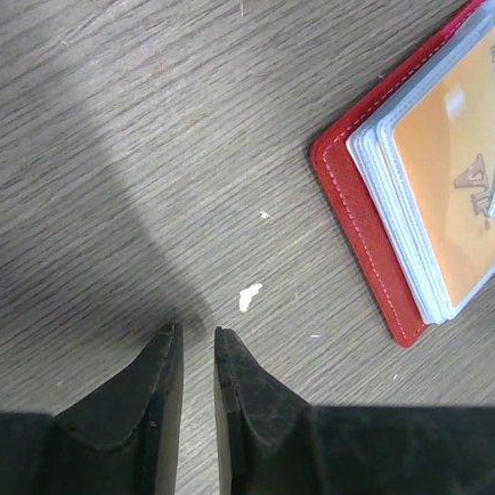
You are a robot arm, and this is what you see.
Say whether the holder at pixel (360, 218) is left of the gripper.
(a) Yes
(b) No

b

